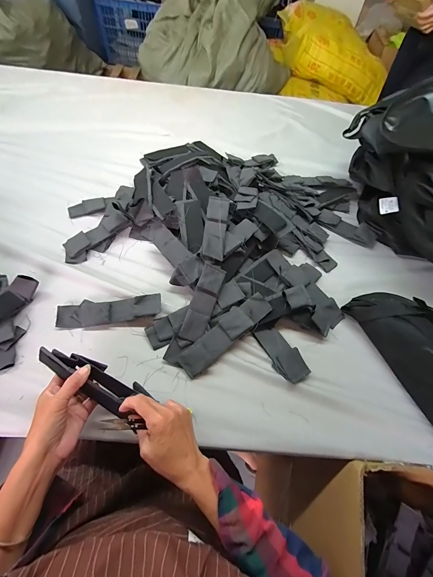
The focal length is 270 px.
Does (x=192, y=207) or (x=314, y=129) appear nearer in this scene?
(x=192, y=207)

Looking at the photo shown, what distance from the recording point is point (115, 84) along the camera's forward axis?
3.424 feet

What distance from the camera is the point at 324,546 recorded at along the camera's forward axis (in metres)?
0.416

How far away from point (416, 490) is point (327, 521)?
0.600m

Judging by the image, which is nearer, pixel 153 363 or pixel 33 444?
pixel 33 444

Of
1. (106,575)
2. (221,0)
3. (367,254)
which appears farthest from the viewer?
(221,0)

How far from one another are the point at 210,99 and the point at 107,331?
3.195ft

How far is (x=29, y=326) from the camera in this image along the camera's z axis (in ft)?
1.699

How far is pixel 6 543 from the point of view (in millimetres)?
302

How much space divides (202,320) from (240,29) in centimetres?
180.2

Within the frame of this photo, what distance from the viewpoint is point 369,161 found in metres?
0.718

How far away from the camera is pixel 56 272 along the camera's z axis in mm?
583

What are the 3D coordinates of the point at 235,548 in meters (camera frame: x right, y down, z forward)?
(0.022, 0.309, 0.325)

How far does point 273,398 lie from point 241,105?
3.428ft

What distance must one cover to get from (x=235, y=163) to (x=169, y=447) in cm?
70.8

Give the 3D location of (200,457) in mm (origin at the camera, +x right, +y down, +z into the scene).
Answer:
(-22, 228, 369)

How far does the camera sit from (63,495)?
41.5 cm

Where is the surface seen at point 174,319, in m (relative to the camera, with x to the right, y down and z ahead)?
(-0.080, 0.060, 0.525)

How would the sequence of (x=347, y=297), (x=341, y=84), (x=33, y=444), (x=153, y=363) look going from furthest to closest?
(x=341, y=84) > (x=347, y=297) > (x=153, y=363) > (x=33, y=444)

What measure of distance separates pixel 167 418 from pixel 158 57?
2.024 metres

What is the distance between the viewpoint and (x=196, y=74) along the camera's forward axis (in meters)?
1.578

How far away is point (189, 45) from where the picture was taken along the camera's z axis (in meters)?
1.560

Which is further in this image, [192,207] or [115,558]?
[192,207]
